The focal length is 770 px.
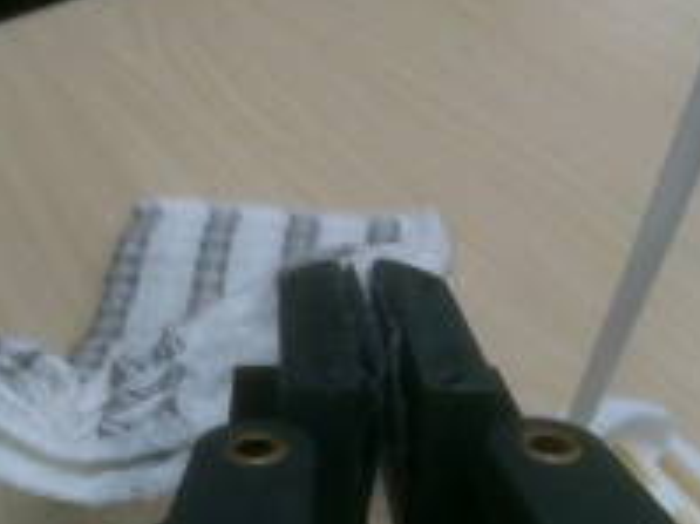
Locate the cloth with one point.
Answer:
[138, 360]

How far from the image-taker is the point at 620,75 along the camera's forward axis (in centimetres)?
42.5

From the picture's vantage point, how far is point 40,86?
40.9cm

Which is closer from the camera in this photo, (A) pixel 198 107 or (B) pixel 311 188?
(B) pixel 311 188

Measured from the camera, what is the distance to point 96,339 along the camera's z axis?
297mm

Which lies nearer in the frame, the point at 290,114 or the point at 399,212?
the point at 399,212

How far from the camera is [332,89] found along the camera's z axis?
41.1cm

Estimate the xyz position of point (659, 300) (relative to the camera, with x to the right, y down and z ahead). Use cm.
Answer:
(12.4, 1.6, 32.1)

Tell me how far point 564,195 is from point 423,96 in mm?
94

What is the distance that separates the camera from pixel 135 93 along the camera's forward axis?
0.407m

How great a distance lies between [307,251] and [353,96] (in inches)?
4.48

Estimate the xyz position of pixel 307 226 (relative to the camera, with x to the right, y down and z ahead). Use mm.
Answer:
(-20, -16, 342)

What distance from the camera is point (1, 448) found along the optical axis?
0.113 meters

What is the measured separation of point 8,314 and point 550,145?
0.263 metres

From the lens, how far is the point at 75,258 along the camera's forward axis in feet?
1.073

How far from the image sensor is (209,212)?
1.135 feet

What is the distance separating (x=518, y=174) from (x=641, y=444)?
0.150 m

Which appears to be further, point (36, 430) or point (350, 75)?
point (350, 75)
